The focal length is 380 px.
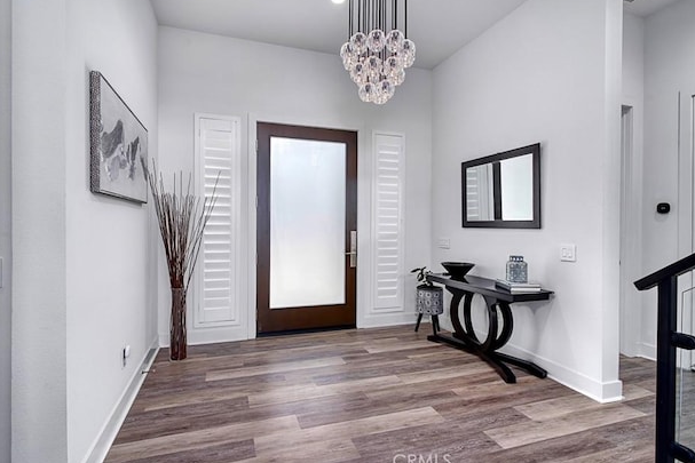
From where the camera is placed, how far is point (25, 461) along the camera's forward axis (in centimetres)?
155

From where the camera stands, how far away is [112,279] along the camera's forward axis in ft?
7.47

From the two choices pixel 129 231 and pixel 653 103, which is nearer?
pixel 129 231

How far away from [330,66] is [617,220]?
127 inches

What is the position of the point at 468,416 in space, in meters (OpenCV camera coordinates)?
(0.78, 1.19, 2.45)

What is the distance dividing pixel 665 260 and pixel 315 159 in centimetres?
348

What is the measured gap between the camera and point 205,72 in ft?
12.6

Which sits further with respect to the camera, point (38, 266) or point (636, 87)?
point (636, 87)

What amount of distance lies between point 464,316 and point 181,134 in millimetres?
3400

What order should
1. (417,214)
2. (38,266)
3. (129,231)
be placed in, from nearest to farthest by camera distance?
(38,266) → (129,231) → (417,214)

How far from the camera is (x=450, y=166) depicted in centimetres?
443

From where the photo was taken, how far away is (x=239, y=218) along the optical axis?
13.0ft

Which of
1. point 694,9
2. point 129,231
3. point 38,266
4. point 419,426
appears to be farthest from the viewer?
point 694,9

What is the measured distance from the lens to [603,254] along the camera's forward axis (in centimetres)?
272

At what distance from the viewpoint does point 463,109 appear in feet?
13.7

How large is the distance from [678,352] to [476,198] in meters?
2.58

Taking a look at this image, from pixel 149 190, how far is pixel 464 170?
3203 millimetres

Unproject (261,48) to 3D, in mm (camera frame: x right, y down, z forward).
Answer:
(-933, -1984, 4050)

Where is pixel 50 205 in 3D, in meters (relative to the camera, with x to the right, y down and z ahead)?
(-1.22, -0.11, 1.53)

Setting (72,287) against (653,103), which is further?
(653,103)

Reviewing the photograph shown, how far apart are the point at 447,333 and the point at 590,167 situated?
7.69 feet

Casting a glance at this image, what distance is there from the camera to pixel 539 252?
10.6 ft

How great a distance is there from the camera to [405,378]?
9.96 ft
